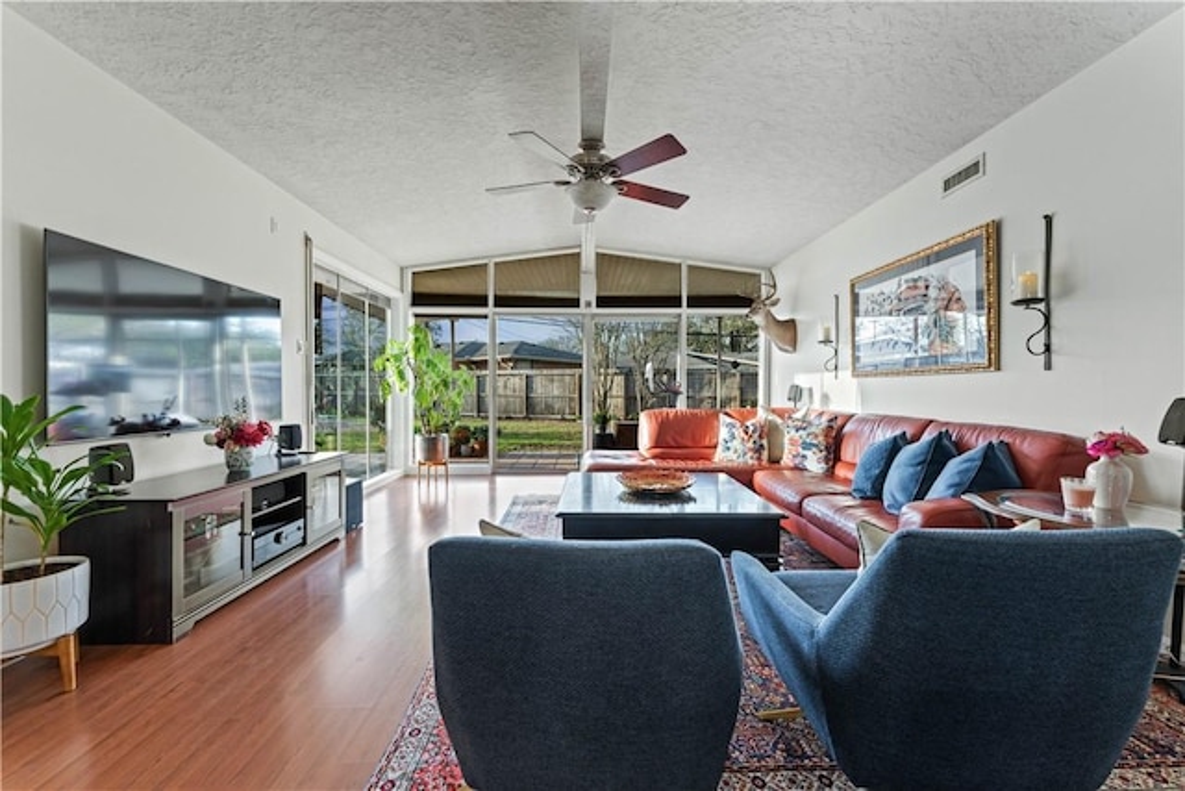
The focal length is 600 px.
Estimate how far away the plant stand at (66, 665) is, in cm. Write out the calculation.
Edges: (67, 634), (66, 692)
True span ≈ 21.1 cm
Apparent span = √((67 - 66)² + (692 - 634)²) = 58 px
Distance from the camera = focal length × true span / apparent span = 600 × 21.1 / 58 = 218.3 cm
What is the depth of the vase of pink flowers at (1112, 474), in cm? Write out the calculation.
Edges: (1118, 429), (1117, 510)
True span ≈ 29.6 cm
Apparent span = √((1118 - 1117)² + (510 - 429)²) = 81 px
Distance from the camera = focal length × true span / apparent span = 600 × 29.6 / 81 = 219.3 cm
